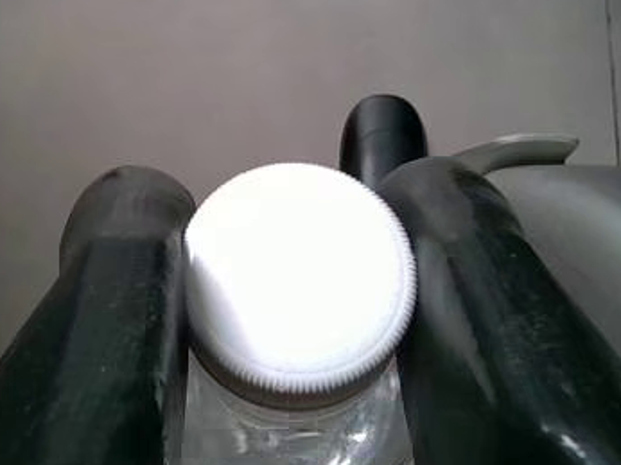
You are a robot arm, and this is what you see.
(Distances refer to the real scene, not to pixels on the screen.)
Q: Distance of the point at (x=130, y=176) relative to the point at (x=234, y=0)?
A: 56.0 cm
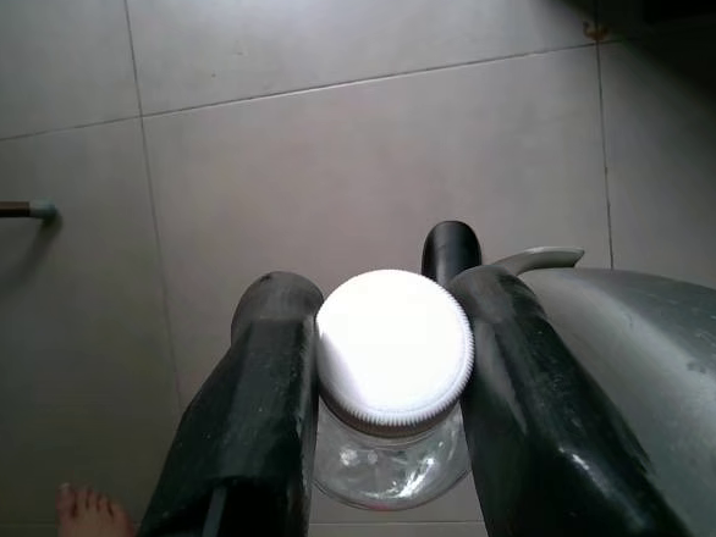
Q: Distance of the white screw lid at (x=395, y=349) relative to the point at (x=324, y=147)?
A: 58.3 cm
